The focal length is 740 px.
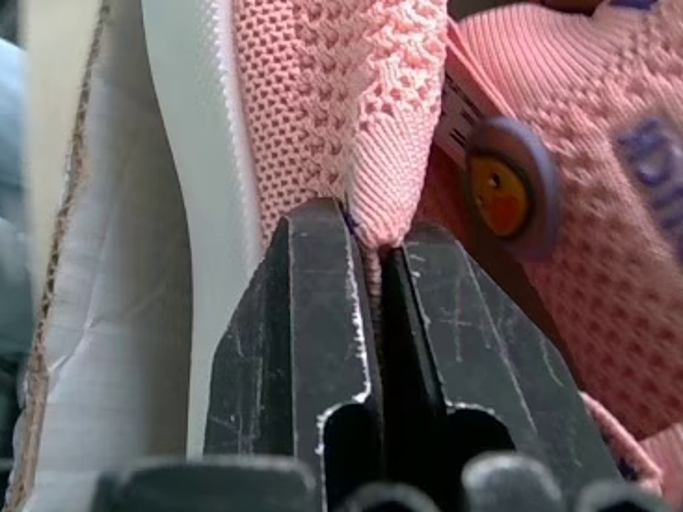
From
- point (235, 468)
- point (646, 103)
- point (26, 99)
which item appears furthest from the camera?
point (26, 99)

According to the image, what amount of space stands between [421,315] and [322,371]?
0.041 ft

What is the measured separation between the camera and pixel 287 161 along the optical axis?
0.10 meters

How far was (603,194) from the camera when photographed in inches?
3.57

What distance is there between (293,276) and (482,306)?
0.02 m

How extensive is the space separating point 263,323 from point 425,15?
0.05 metres

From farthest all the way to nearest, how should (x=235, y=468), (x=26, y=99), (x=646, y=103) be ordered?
(x=26, y=99)
(x=646, y=103)
(x=235, y=468)

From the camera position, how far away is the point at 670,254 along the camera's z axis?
0.09 meters

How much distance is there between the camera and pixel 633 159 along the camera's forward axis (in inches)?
3.53

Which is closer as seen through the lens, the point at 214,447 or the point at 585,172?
the point at 214,447

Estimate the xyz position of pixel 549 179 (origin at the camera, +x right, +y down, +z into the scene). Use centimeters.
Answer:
(2.6, -1.0, 9.4)

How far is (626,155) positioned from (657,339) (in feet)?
0.07

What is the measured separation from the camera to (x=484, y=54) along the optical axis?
102mm

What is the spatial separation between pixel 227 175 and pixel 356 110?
22mm

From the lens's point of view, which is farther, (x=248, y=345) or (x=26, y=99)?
(x=26, y=99)

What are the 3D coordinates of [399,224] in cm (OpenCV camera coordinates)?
(0.7, -0.4, 8.6)

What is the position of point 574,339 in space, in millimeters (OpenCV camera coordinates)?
(30, 11, 98)

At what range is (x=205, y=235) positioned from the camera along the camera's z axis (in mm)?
109

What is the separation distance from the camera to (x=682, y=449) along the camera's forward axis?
0.09 metres

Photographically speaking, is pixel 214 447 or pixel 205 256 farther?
pixel 205 256

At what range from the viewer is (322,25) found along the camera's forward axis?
9.6 centimetres

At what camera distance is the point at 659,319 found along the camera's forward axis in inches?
3.52
